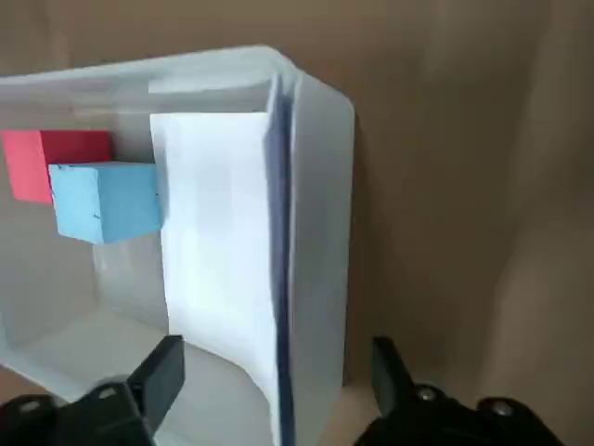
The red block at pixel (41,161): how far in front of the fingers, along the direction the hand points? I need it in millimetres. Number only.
147
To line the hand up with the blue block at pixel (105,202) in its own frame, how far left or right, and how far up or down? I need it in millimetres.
left 144; up 55
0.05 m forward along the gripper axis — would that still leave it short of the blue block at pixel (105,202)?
yes
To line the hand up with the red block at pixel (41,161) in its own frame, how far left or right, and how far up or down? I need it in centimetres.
left 20.7; up 8.8
